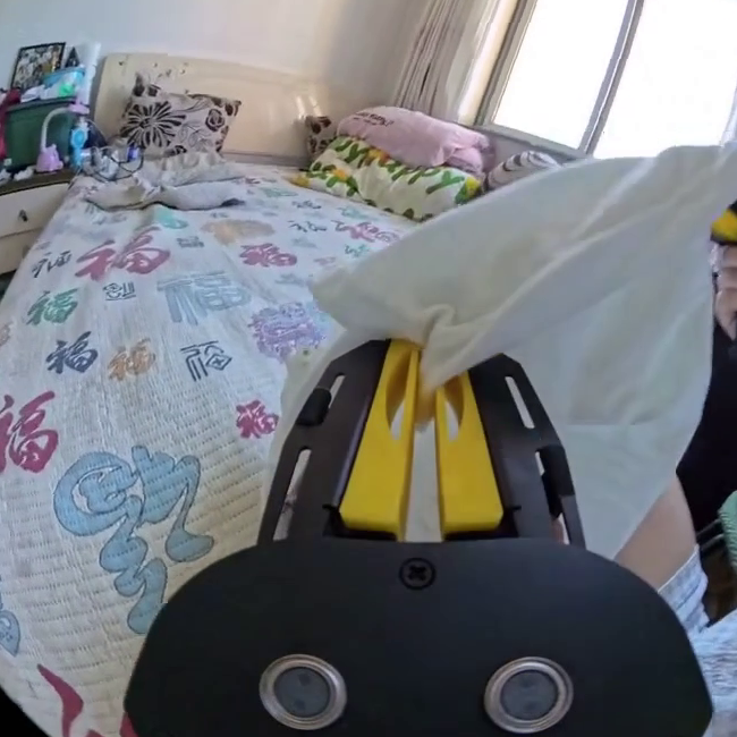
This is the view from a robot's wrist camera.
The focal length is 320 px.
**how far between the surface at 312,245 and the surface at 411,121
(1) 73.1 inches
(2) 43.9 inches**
2

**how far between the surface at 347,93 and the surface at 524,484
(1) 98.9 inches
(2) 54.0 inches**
1

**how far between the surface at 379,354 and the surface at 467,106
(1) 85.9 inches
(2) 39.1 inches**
1

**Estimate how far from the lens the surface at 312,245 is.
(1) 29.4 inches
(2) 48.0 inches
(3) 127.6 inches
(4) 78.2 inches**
1

